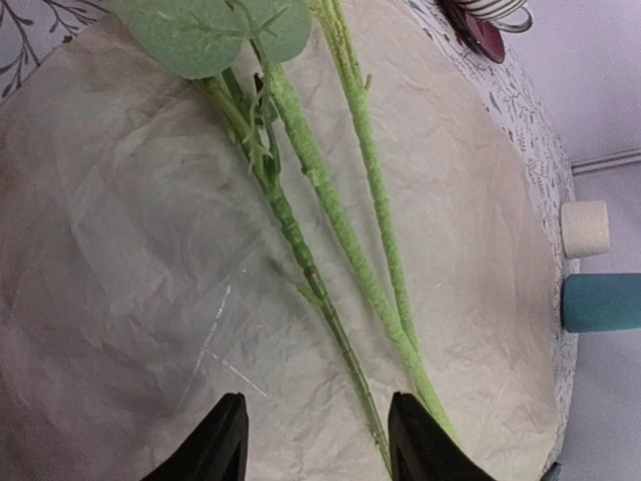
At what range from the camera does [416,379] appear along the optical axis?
16.5 cm

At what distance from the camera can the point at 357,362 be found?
14.5cm

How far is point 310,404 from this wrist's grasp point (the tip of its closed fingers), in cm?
3.8

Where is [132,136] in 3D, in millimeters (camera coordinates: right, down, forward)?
(-60, -32, 96)

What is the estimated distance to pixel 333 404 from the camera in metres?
0.135

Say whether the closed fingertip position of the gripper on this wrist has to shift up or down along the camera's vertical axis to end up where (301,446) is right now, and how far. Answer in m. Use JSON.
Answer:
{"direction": "down", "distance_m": 0.034}

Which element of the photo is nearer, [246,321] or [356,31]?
[246,321]

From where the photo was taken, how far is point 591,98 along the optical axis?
485 millimetres

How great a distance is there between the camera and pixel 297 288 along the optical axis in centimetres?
12.1

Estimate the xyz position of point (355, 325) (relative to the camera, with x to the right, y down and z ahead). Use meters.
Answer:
(0.017, 0.039, 0.148)

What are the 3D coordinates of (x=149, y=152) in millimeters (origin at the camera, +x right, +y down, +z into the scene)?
(-55, -27, 100)

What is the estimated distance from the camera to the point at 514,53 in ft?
1.480

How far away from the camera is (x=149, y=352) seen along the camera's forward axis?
0.303 feet

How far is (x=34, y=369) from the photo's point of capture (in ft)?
0.225

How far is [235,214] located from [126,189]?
3.9 cm

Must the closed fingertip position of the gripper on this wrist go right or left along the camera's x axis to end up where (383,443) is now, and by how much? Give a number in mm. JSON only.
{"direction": "right", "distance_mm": 33}

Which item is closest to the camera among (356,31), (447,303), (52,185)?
(52,185)

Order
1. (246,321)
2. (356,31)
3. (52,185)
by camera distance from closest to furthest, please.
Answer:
(52,185) < (246,321) < (356,31)

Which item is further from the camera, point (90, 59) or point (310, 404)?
point (310, 404)

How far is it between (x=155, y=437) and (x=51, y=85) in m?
0.117

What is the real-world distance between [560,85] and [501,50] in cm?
29.7

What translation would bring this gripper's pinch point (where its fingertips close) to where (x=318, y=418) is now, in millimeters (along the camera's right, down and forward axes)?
(0, 24, 35)

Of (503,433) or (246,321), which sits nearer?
(246,321)

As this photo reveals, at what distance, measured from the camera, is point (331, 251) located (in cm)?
14.3

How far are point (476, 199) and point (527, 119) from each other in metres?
0.288

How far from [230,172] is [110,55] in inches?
2.46

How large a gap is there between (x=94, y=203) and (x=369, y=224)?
11.7cm
